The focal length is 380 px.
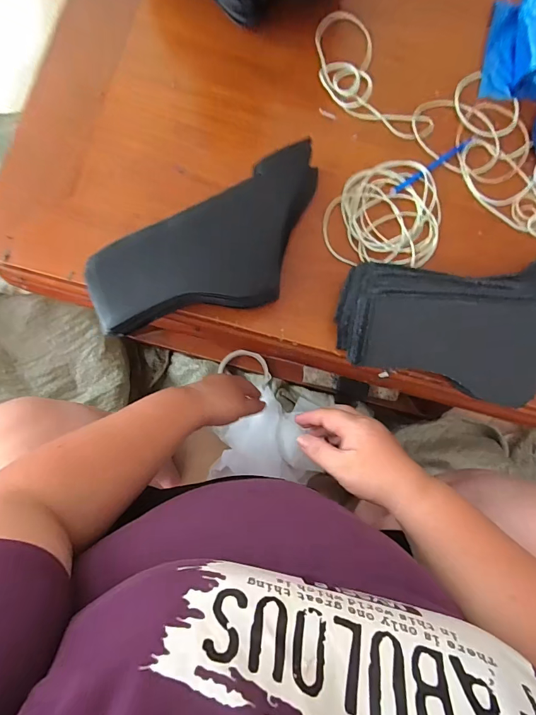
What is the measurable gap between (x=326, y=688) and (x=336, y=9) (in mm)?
572

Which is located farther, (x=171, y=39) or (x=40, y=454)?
(x=171, y=39)

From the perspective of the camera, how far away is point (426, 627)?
0.198m

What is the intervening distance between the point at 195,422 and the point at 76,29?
422 millimetres

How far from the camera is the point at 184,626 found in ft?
0.552

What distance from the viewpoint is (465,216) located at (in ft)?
1.292

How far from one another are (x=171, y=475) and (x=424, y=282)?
54.5 centimetres

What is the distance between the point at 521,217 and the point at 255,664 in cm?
43.6

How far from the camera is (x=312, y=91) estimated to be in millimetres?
412

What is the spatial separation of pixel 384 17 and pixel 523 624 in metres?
0.610

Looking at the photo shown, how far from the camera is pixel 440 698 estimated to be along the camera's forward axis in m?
0.167

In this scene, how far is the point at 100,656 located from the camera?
0.506 ft

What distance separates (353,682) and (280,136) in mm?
443

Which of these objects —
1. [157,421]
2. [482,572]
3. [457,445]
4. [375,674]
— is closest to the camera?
[375,674]

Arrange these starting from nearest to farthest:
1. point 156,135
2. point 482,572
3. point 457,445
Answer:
point 482,572 → point 156,135 → point 457,445

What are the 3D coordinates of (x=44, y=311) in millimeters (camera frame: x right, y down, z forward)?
(-375, -73, 652)

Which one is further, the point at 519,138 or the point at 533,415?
the point at 519,138

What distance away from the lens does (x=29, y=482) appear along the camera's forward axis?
266 mm

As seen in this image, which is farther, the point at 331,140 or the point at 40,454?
the point at 331,140

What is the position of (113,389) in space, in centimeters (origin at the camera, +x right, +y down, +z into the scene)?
(-26.7, 6.0, 66.4)

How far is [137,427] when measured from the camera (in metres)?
0.341

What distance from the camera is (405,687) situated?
17.1 centimetres

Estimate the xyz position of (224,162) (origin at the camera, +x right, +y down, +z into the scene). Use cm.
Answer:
(-4.4, -19.4, 40.4)
